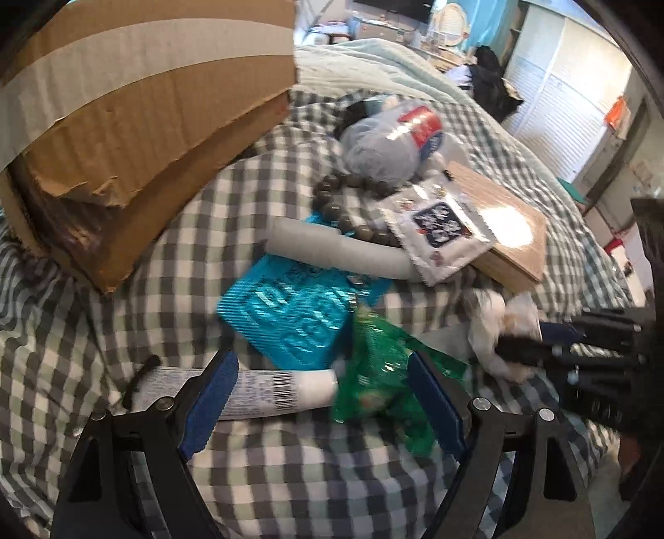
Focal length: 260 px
farther from camera (the point at 366,70 vs the point at 501,203)	the point at 366,70
depth reading for the point at 232,326	5 inches
the point at 501,203 ↔ the point at 170,116 distance	9 inches
